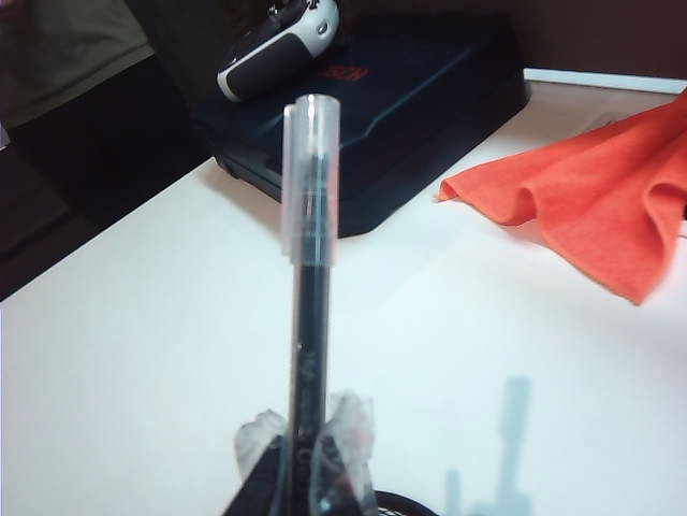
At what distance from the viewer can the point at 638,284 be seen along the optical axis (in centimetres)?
30.3

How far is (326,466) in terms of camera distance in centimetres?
8.6

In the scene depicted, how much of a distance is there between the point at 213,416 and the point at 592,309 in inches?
10.88

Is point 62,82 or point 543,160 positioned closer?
point 543,160

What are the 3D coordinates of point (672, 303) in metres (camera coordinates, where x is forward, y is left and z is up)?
(0.289, -0.190, -0.028)

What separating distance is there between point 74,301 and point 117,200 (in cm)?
54.1

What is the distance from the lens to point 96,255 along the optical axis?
67.3 centimetres

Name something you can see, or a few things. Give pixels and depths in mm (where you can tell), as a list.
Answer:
- crumpled orange cloth (602, 203): 358 mm
- clear-capped dark pen (309, 280)

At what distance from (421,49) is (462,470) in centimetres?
40.0

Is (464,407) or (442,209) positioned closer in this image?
(464,407)

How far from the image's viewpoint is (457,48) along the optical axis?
18.18 inches

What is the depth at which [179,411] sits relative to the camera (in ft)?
1.273

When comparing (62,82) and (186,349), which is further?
(62,82)

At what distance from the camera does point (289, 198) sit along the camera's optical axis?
4.26 inches

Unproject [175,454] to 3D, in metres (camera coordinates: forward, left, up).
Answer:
(0.357, 0.127, -0.144)

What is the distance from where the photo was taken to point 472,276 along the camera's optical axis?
0.367 meters

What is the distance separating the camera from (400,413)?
1.009 ft

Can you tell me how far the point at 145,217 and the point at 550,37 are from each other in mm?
558
